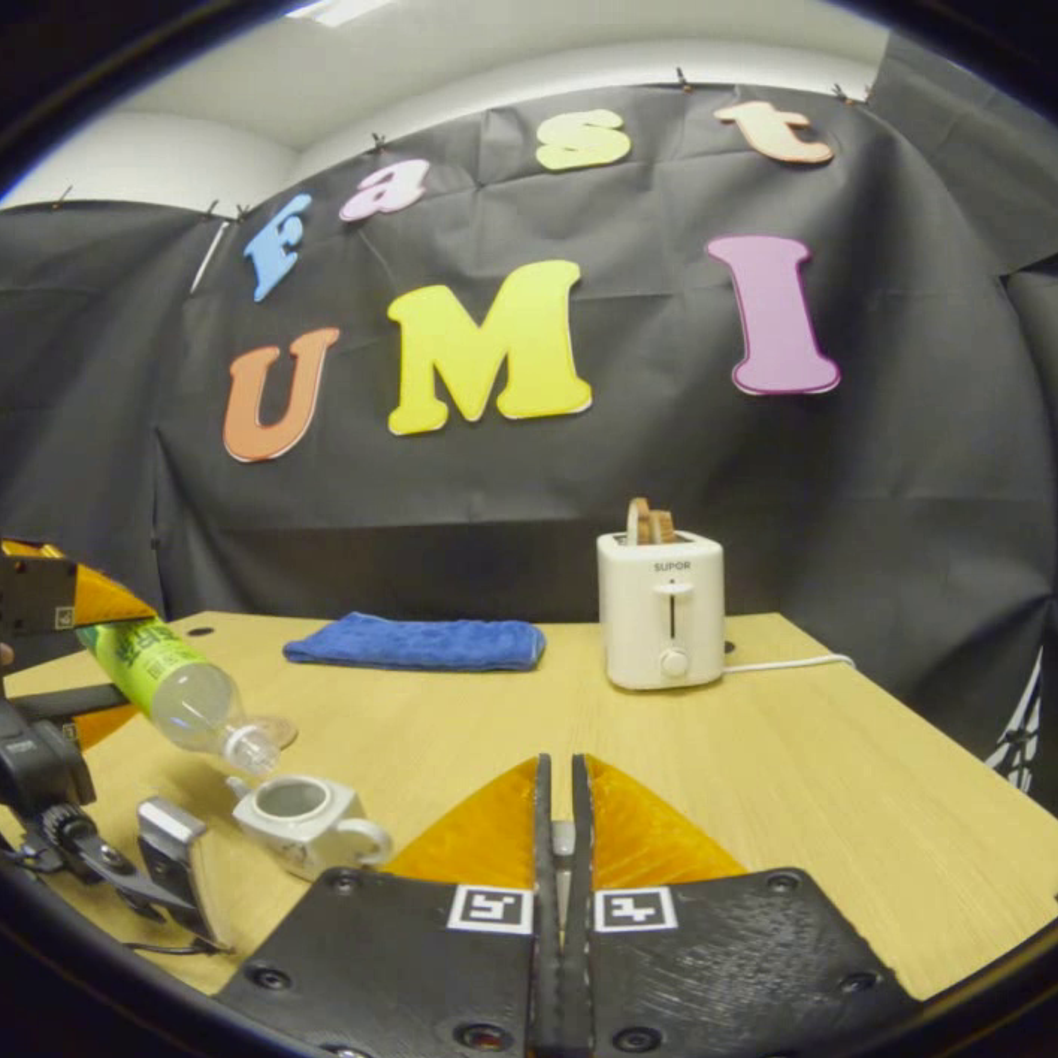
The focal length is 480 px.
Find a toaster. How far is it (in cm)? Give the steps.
Pixel: (661, 580)
Edges: (599, 613), (723, 607)
Size in pixels = √((723 − 599)² + (613 − 607)²) = 124 px
Physical size ≈ 12.6 cm
Depth = focal length × physical size / size in pixels = 480 × 12.6 / 124 = 48.8 cm
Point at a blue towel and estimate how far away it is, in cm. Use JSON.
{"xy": [362, 640], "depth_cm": 60.5}
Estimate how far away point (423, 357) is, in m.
0.735
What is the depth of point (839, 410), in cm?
57.4
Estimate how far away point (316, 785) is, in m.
0.201
